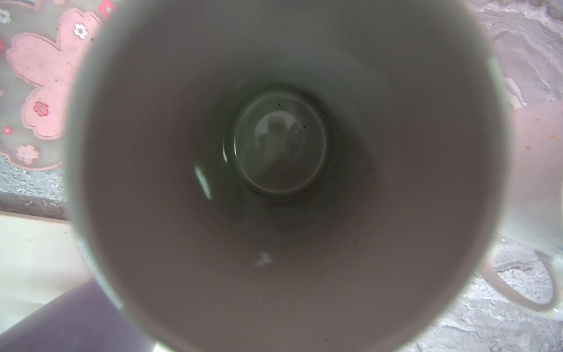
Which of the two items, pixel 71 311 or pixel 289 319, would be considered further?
pixel 71 311

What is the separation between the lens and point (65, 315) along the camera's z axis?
0.122 meters

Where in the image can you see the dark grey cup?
(280, 170)

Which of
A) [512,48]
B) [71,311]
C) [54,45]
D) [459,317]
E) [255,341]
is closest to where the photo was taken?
[255,341]

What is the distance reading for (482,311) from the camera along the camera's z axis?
21.5 cm

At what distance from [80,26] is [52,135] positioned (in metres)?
0.084

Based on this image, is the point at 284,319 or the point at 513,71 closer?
the point at 284,319

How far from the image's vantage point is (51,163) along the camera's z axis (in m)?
0.162

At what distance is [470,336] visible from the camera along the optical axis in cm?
21.6

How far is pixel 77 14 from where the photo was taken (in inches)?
6.07

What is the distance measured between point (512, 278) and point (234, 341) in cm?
31.6

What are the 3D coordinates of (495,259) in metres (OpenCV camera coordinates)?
(0.226, 0.088, 0.211)

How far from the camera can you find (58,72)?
0.512 ft

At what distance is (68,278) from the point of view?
17.0 cm

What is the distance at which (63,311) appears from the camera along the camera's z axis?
12.4cm

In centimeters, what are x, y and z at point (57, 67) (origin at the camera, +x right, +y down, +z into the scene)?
(-17.7, -7.7, 15.6)

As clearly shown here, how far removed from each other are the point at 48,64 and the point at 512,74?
411 millimetres

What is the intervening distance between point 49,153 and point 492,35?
40.6cm
